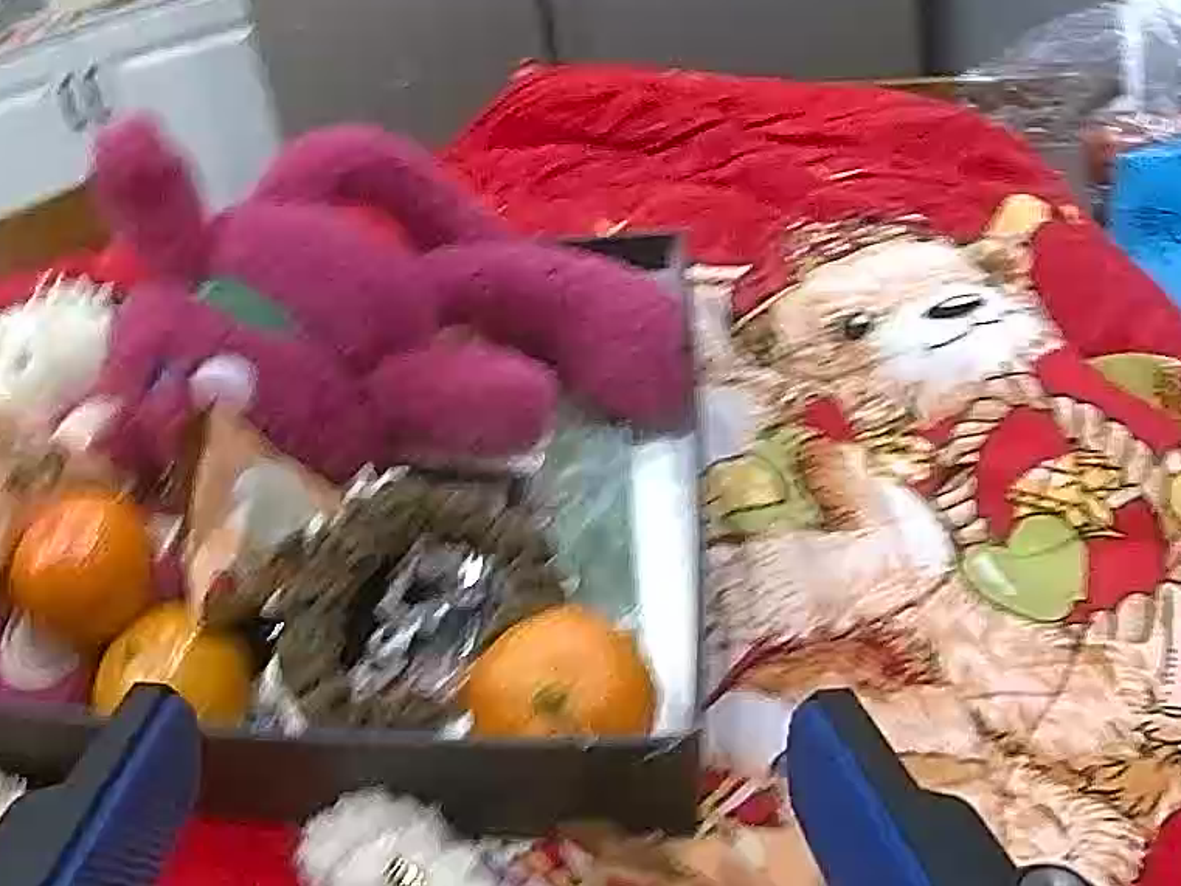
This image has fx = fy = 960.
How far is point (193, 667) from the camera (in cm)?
20.8
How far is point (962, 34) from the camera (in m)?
1.076
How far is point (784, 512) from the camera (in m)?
0.261
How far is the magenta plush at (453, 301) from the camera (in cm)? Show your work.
Physical size ≈ 16.6 cm
Opposite edges: (125, 296), (679, 305)
Size in pixels = √((679 - 125)² + (305 - 296)²) = 554 px
Distance from the camera = focal length × physical size / size in pixels = 960 × 16.6 / 554 = 28.8 cm
